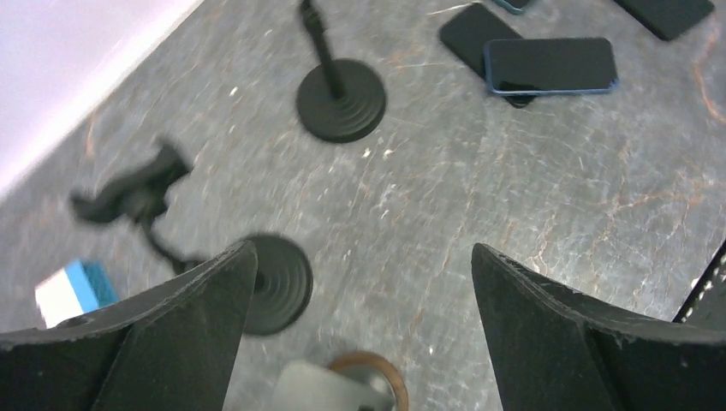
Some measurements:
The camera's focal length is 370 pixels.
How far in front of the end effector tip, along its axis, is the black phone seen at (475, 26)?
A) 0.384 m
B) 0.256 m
A) 0.384 m
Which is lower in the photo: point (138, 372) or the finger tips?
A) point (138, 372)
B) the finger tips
A) point (138, 372)
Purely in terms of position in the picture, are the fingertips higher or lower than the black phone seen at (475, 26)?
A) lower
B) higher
A) lower
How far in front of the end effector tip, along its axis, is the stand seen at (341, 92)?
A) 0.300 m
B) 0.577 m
A) 0.300 m
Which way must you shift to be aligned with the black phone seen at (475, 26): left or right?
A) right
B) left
A) right
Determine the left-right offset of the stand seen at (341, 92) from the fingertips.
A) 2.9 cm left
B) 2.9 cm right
A) 2.9 cm left
